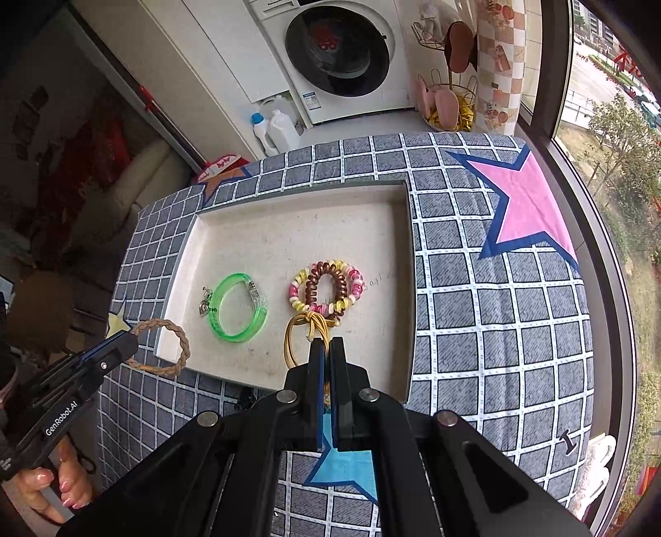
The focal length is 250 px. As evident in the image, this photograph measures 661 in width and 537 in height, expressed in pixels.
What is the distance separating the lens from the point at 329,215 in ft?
0.94

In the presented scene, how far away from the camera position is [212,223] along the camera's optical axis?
34.6 cm

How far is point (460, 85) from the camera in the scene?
0.84 meters

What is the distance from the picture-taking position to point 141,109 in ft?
2.45

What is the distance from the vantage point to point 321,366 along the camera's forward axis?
0.10m

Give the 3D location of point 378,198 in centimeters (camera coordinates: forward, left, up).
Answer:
(26.6, -6.0, 9.3)

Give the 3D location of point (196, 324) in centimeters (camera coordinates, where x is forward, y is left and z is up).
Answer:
(29.2, 16.1, -5.3)

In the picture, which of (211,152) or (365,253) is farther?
(211,152)

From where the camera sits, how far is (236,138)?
40.22 inches

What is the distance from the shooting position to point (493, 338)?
18.3 cm

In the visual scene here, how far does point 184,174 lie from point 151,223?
0.99 meters

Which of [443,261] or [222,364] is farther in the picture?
[222,364]

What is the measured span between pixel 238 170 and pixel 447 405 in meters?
0.43

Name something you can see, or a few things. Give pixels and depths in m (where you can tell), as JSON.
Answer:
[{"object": "yellow hair tie", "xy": [294, 337]}, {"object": "small black clip", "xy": [247, 398]}, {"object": "tray", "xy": [288, 231], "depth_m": 0.297}]

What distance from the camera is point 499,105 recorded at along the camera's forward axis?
554 millimetres

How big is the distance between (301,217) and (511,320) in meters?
0.26

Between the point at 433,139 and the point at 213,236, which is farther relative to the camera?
the point at 213,236

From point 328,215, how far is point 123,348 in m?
0.25
